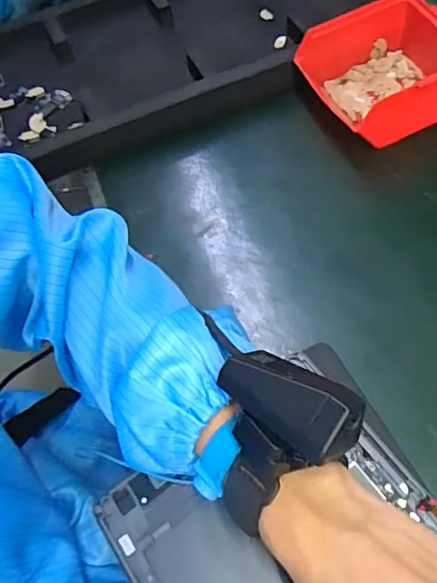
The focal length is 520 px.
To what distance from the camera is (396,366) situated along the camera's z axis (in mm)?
383

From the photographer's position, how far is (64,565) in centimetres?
33.7

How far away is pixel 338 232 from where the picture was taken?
17.65 inches

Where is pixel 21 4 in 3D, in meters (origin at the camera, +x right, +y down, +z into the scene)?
(-0.210, -0.313, 0.605)

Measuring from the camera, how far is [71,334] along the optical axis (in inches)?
12.67

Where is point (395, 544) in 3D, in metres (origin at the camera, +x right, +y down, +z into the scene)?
(0.084, 0.120, 0.237)

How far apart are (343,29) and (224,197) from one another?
20.6 centimetres

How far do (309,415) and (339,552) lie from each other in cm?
6.9

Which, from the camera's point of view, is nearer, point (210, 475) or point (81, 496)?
point (210, 475)

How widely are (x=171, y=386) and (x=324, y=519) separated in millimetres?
104

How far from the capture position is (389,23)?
506mm

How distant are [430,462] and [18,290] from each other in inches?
11.42

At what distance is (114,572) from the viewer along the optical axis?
1.320 feet

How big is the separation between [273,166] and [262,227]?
66 millimetres

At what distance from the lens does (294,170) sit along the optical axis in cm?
48.3

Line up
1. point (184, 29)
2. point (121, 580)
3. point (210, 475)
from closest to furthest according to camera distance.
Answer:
point (210, 475) < point (121, 580) < point (184, 29)

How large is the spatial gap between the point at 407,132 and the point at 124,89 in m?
0.29

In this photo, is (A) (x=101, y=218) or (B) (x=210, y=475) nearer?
(B) (x=210, y=475)

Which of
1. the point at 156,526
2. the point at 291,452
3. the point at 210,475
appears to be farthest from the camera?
the point at 156,526

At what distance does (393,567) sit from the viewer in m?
0.23

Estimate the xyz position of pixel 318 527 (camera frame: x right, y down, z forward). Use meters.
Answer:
(0.050, 0.114, 0.247)

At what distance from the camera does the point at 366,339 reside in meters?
0.40

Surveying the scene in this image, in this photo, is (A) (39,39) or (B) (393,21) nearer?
(B) (393,21)
